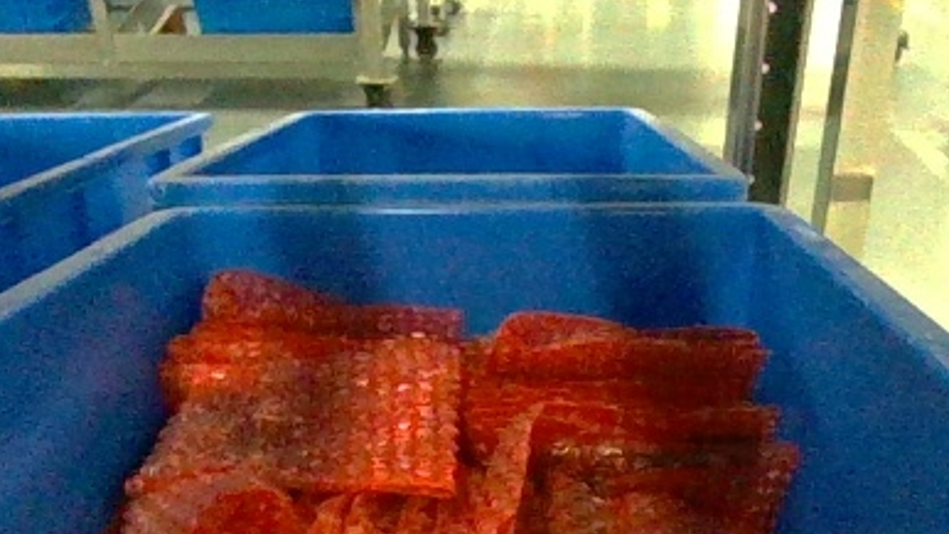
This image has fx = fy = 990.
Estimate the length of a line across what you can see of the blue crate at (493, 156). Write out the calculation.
Physical size ≈ 34.8 cm
Endpoints: (197, 159), (708, 154)
Size in the image = √((708 - 197)² + (159 - 154)²) = 511 px
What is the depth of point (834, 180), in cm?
83.1
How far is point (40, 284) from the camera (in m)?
0.397
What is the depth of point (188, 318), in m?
0.532
